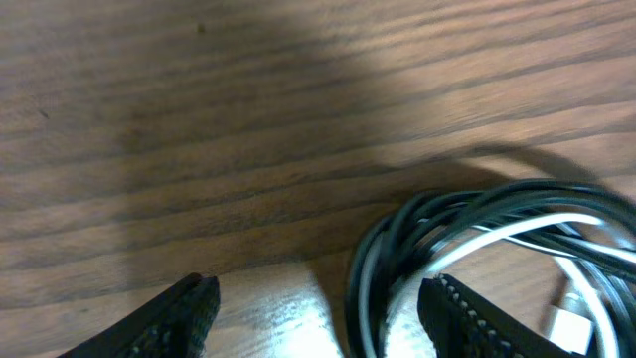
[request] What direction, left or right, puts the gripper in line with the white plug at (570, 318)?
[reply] right
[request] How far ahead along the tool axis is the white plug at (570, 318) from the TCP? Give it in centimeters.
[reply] about 2.0 centimetres
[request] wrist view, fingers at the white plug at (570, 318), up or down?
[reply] down
